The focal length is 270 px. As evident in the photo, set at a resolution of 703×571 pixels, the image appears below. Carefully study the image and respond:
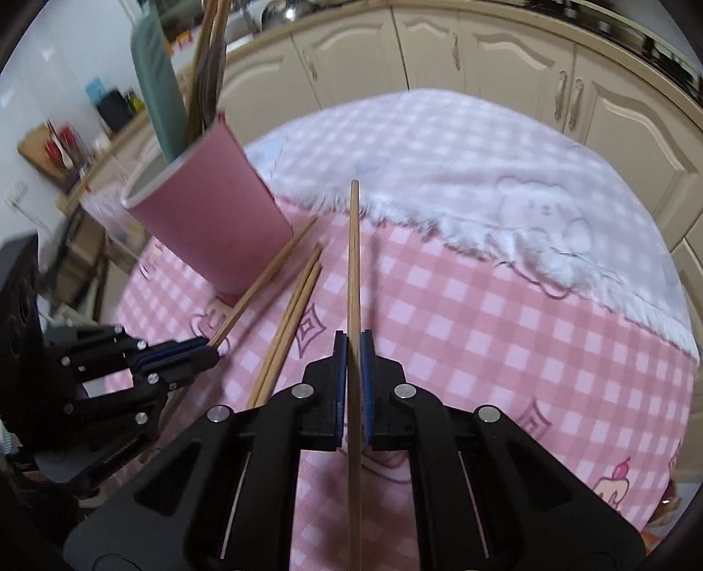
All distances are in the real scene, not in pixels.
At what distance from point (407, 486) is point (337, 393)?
0.082 meters

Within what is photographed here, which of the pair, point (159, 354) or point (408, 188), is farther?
point (408, 188)

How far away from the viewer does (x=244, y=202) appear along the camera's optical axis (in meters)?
0.150

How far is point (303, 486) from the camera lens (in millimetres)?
116

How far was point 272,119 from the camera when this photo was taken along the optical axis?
0.963 metres

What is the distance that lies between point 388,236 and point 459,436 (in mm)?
140

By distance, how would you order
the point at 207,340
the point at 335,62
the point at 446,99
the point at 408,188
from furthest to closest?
the point at 335,62, the point at 446,99, the point at 408,188, the point at 207,340

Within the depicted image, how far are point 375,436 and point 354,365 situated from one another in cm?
4.6

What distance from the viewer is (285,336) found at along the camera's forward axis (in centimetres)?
16.3

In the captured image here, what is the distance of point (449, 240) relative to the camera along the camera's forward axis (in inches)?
6.51

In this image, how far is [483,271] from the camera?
152 mm

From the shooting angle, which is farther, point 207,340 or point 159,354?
point 207,340

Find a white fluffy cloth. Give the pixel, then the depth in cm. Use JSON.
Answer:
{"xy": [483, 185], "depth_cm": 18.0}

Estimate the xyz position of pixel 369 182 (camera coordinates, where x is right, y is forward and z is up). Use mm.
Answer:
(13, 210, 70)

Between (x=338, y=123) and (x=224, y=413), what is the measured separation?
300 millimetres

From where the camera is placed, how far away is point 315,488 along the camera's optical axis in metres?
0.114

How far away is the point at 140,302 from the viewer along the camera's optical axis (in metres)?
0.228

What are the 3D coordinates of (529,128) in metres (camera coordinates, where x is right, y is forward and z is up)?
(0.174, 0.200, 0.141)
